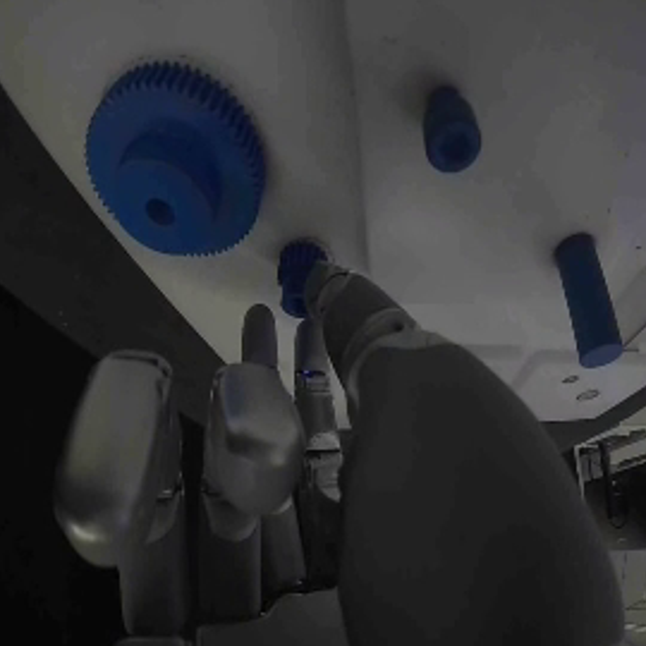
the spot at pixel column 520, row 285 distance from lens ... 123 mm.
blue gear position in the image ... column 175, row 149
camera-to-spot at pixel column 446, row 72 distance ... 69 mm.
